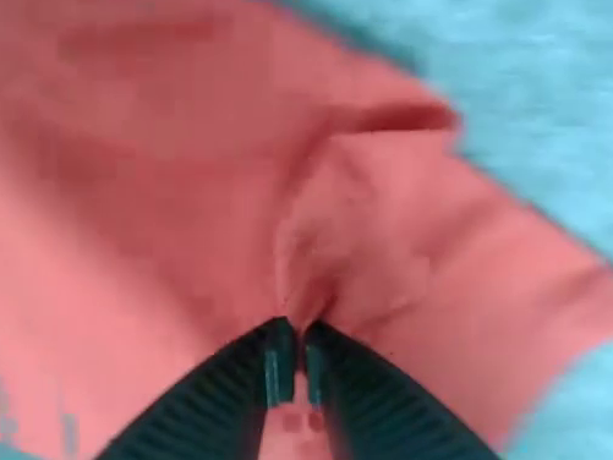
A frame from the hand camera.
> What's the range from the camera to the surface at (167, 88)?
Estimated at 124 millimetres.
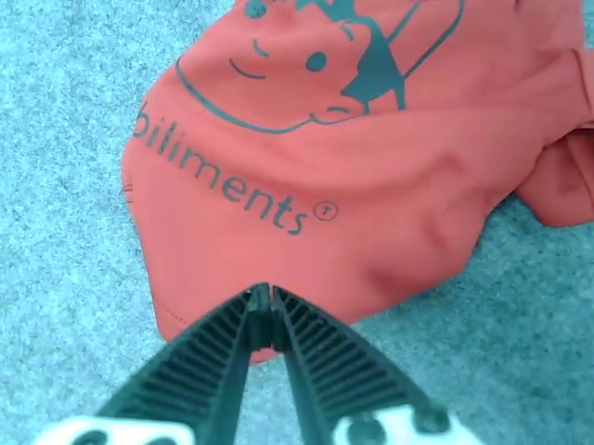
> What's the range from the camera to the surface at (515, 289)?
Estimated at 195 millimetres.
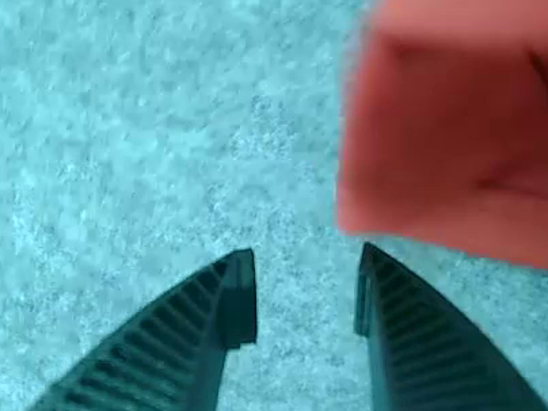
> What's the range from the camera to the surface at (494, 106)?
Estimated at 137 millimetres.
